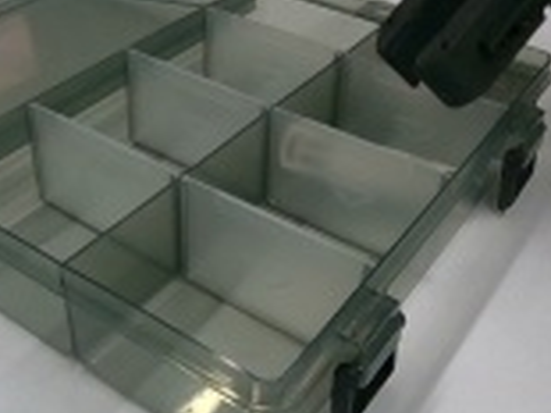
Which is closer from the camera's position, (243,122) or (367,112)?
(243,122)

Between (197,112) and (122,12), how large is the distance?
0.143m

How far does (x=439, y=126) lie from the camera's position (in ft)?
0.916

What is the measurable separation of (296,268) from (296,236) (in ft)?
0.035

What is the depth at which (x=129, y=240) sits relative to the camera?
0.693 feet

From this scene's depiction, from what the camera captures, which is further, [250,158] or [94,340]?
[250,158]

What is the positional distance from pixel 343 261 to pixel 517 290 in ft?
0.261

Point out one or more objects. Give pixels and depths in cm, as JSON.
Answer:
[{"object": "tray", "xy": [218, 251], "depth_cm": 22.9}]

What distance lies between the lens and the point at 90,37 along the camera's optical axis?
366 mm

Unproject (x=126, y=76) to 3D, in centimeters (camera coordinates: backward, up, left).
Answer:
(-28.5, 4.9, 5.6)

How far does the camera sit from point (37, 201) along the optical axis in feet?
0.868

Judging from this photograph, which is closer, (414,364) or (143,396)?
(143,396)

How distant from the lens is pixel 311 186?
26.5 cm

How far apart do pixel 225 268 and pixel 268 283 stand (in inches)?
0.59

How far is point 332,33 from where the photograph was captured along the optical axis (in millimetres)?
332

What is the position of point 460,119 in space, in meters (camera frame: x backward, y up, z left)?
(-0.274, 0.031, -0.064)

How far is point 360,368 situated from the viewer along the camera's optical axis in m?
0.192

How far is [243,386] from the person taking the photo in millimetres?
168
